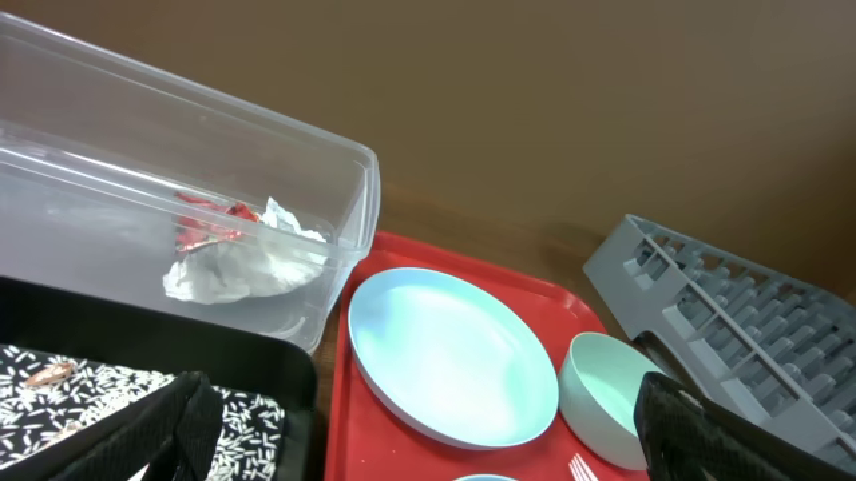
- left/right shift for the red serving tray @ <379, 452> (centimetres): left: 3.0
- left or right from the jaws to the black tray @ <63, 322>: left
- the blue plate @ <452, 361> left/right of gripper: right
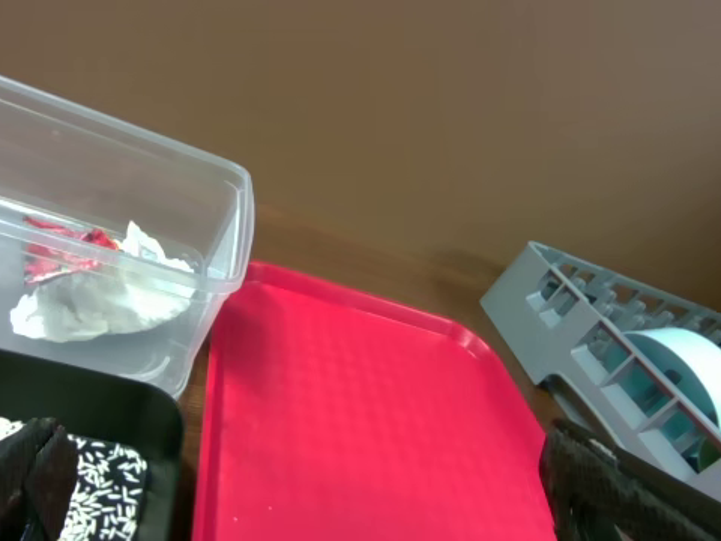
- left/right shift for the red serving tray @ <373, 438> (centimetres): right: 4.7
